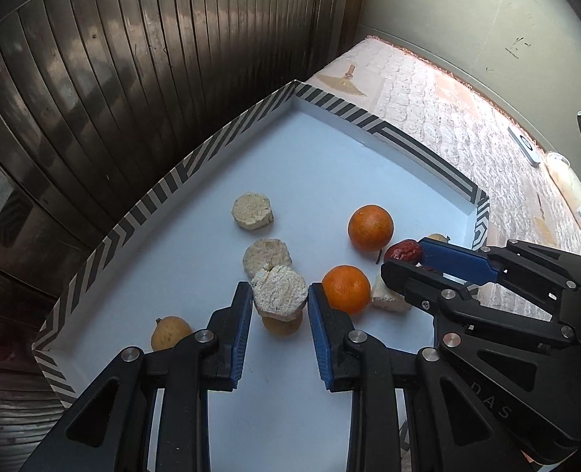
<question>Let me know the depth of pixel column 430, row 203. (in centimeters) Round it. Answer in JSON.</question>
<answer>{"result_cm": 21}</answer>
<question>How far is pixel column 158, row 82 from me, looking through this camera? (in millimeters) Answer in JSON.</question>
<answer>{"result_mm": 202}</answer>
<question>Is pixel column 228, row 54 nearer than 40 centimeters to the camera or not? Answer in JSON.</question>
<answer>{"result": true}</answer>
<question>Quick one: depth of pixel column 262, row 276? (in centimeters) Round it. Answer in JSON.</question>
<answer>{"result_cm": 13}</answer>
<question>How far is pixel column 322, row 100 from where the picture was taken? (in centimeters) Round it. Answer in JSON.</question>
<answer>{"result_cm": 22}</answer>
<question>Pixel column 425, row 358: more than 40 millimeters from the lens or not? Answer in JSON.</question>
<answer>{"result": true}</answer>
